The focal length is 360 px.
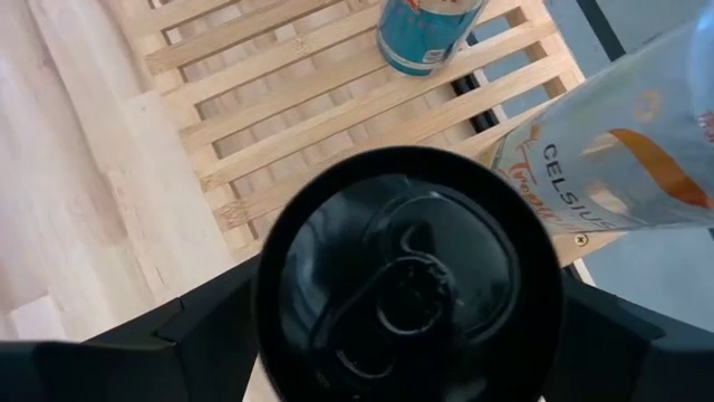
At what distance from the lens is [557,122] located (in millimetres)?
131

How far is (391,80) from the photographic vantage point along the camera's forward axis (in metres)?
0.23

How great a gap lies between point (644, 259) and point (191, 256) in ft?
5.09

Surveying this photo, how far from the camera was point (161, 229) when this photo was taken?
377 millimetres

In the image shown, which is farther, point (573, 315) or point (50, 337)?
point (50, 337)

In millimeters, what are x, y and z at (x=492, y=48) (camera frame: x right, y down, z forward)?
(90, -101, 235)

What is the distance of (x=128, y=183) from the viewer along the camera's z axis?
381 millimetres

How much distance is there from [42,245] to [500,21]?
1.536 feet

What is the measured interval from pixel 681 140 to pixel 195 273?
0.39 meters

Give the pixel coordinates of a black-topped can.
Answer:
(406,274)

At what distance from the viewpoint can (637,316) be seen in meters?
0.07

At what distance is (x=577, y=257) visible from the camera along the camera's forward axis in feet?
0.73

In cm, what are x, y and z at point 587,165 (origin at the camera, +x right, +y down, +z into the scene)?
(7.5, -1.2, 11.6)

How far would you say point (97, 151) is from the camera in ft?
1.26

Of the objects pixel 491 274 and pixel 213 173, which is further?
pixel 213 173

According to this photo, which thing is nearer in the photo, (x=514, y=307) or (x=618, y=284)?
(x=514, y=307)

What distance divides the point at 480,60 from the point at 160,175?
331mm

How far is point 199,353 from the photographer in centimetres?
6.6
